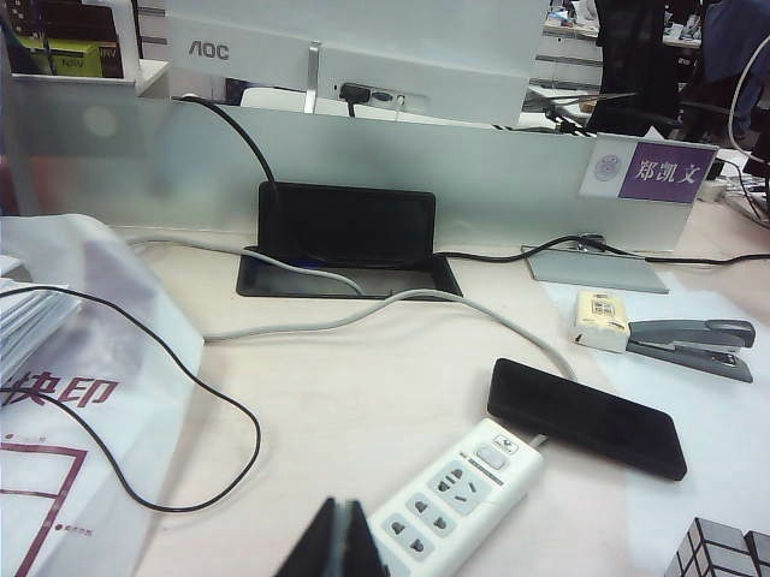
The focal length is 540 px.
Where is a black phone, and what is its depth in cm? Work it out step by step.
Location: (627, 432)
Edge pixels: (491, 386), (681, 450)
Apparent span = √((681 - 491)² + (450 - 386)²) = 200 px
Real span ≈ 16.8 cm
Distance = focal length · real span / apparent span = 540 · 16.8 / 200 = 45.4 cm
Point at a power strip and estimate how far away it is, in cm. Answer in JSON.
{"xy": [439, 517], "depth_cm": 36.0}
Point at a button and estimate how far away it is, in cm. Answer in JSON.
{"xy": [490, 456], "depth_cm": 40.9}
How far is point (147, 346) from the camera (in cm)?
45.2
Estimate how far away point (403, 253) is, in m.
0.716
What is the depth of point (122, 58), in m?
0.852
